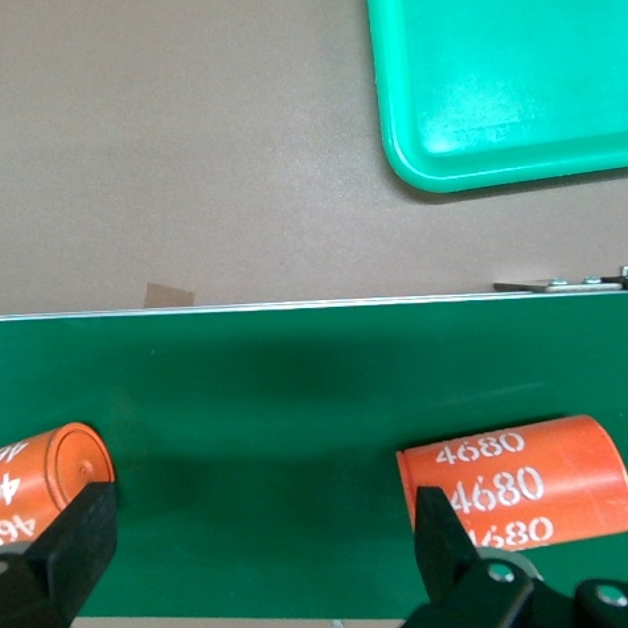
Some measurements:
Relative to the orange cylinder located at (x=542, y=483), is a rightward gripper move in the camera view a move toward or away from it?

toward

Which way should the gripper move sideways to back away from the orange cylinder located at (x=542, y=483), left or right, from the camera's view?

left

